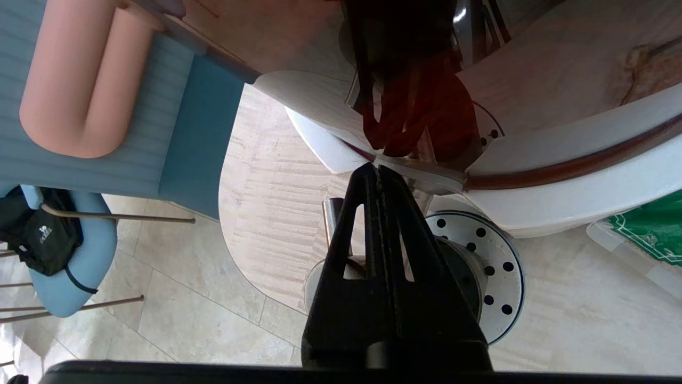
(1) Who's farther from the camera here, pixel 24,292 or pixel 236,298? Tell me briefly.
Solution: Pixel 24,292, I'd say.
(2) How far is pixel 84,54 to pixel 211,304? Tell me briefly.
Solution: Roughly 1.1 m.
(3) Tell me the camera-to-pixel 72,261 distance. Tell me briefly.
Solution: Pixel 72,261 sits about 1.3 m away.
